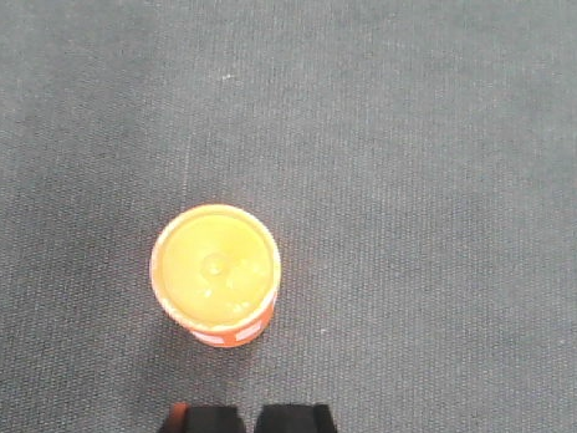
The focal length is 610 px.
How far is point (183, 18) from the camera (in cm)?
31.8
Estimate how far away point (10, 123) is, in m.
0.313
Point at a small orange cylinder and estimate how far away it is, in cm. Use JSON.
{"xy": [216, 261], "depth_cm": 21.9}
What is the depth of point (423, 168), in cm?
29.8
